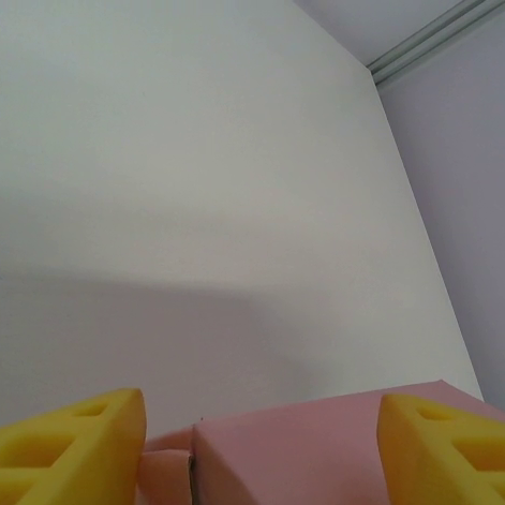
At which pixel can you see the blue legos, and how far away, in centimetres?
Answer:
not visible
